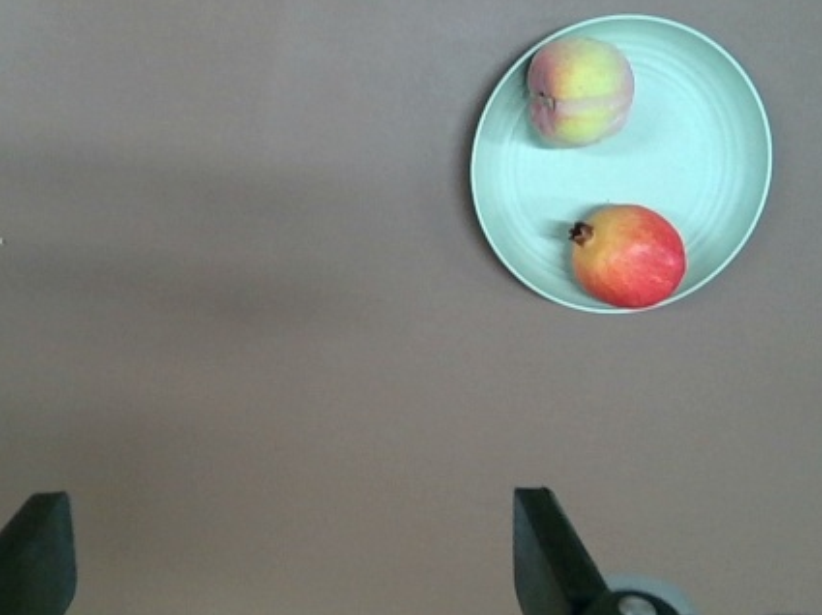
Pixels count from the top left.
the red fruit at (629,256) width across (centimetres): 7.7
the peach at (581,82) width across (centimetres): 6.9
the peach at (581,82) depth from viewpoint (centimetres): 50.4
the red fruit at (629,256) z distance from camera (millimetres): 526
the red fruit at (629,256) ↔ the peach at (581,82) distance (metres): 0.127
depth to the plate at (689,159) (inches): 22.7
